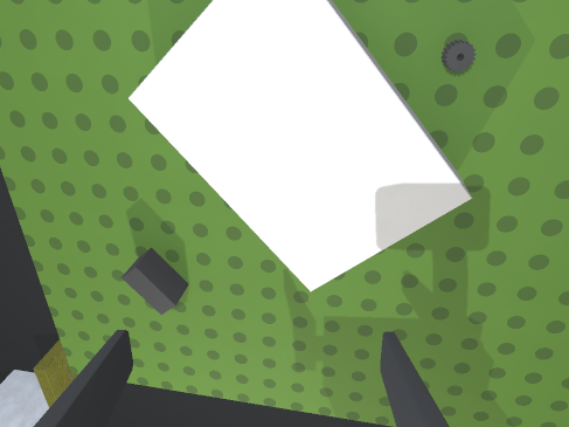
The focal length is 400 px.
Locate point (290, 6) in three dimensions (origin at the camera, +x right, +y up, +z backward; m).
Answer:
(0.004, 0.147, -0.292)

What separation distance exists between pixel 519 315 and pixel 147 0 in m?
0.49

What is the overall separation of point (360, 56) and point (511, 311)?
0.33m

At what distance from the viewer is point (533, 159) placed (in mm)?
371

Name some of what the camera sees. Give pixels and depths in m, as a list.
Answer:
- box [298, 122]: 0.328 m
- gear [462, 57]: 0.332 m

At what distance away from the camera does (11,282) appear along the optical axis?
1652mm

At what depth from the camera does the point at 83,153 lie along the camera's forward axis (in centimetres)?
44.5

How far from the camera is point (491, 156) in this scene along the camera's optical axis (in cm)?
37.5

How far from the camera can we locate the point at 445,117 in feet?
1.20

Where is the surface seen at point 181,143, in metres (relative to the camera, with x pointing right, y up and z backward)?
(-0.090, 0.061, -0.353)

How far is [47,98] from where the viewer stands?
422 mm

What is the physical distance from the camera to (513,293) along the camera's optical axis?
43.5cm

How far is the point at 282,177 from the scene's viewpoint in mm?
352
